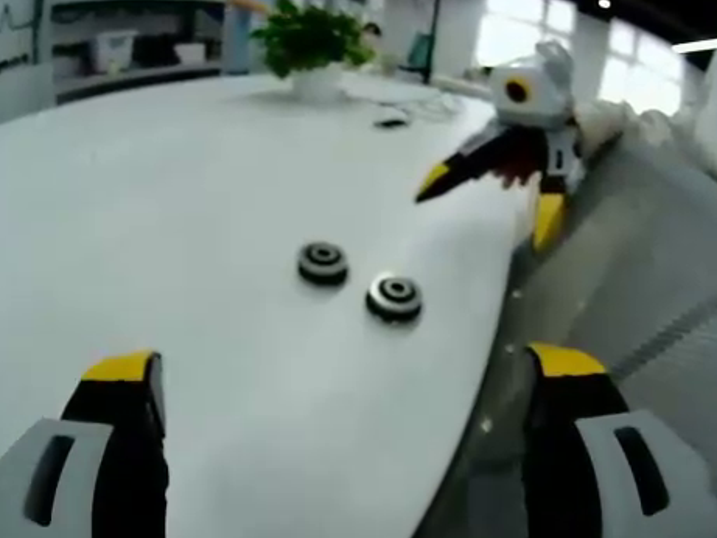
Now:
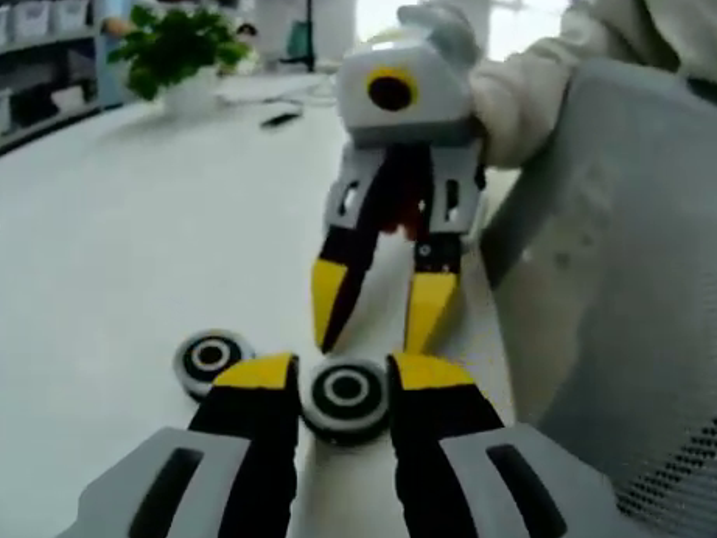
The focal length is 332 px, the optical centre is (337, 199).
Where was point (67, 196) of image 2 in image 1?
[206, 139]
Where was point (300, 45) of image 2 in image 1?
[420, 56]
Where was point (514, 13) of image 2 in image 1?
[628, 67]
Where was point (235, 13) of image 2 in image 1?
[363, 9]
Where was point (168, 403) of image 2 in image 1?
[283, 277]
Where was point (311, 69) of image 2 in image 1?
[427, 81]
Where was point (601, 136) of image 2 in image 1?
[616, 190]
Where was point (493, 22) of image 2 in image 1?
[607, 72]
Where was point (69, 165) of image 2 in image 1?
[203, 115]
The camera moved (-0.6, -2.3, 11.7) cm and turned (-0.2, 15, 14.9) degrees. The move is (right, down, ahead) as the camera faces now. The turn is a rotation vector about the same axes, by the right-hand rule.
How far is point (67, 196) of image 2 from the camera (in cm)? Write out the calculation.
In image 1: (206, 139)
Lens distortion: too large to triangulate
Estimated depth ≈ 35.1 cm
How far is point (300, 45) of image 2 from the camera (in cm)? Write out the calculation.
In image 1: (420, 56)
Lens distortion: too large to triangulate
Estimated depth ≈ 192.8 cm
